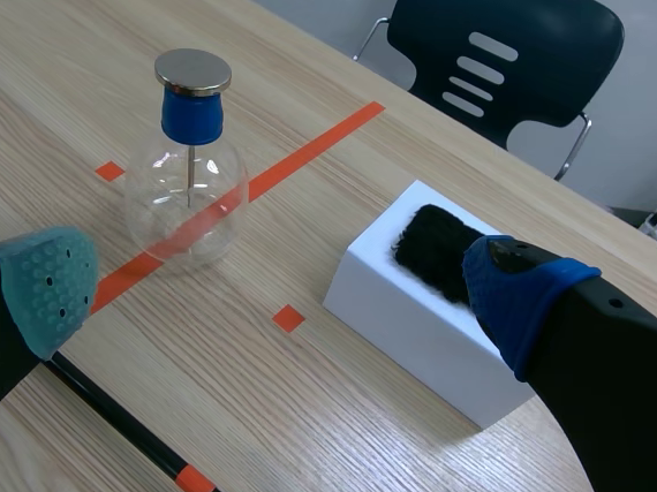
Work out how far point [438, 240] is from the camera's viewpoint. Answer: About 33.4 cm
depth from camera for point [103, 305] Answer: About 33.0 cm
Now find how far point [103, 305] is from point [474, 469]. Answer: About 29.4 cm
Which of these is closer to the viewer: point [474, 469] or point [6, 123]? Answer: Point [474, 469]
Please report the distance between the lens and point [579, 472]. Answer: About 34.0 cm
Find the distance between point [354, 157] and the camera. Answer: About 50.7 cm
